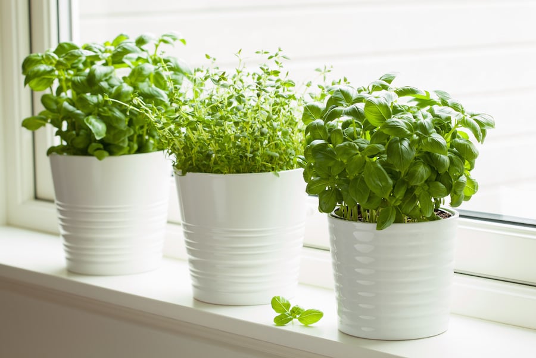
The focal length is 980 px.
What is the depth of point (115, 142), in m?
1.166
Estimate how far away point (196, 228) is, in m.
1.066
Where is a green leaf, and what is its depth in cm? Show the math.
Position in the image: (377, 179)
Opposite edges: (367, 160), (388, 196)
Size in the image = √((388 - 367)² + (196 - 160)²) = 42 px
True size ≈ 3.8 cm
Depth = focal length × true size / size in the image = 980 × 3.8 / 42 = 88.7 cm
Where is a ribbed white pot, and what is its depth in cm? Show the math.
Position in the image: (243, 234)
Opposite edges: (240, 173), (245, 304)
Size in the image = √((245 - 240)² + (304 - 173)²) = 131 px
True size ≈ 14.1 cm
Depth = focal length × true size / size in the image = 980 × 14.1 / 131 = 105.5 cm
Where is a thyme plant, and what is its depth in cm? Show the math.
Position in the image: (233, 119)
Opposite edges: (158, 131), (298, 110)
Size in the image = √((298 - 158)² + (131 - 110)²) = 142 px
True size ≈ 15.2 cm
Depth = focal length × true size / size in the image = 980 × 15.2 / 142 = 104.9 cm
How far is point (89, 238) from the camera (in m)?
1.204
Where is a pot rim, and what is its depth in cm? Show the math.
Position in the image: (401, 224)
Opposite edges: (329, 218), (458, 217)
Size in the image = √((458 - 329)² + (218 - 217)²) = 129 px
True size ≈ 12.9 cm
Depth = focal length × true size / size in the image = 980 × 12.9 / 129 = 98.0 cm
